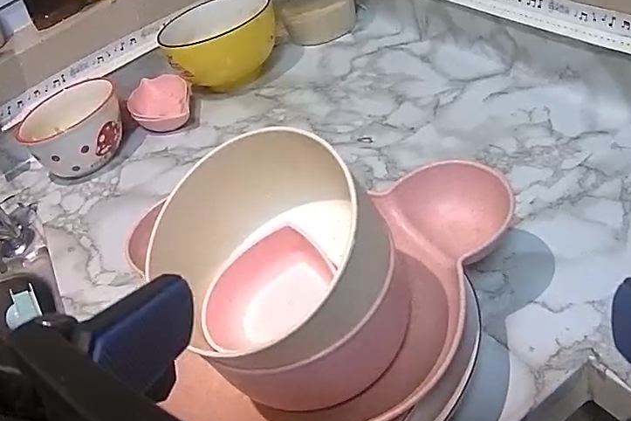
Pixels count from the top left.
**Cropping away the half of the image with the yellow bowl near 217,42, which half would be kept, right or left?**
right

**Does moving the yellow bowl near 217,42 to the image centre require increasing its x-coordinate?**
yes

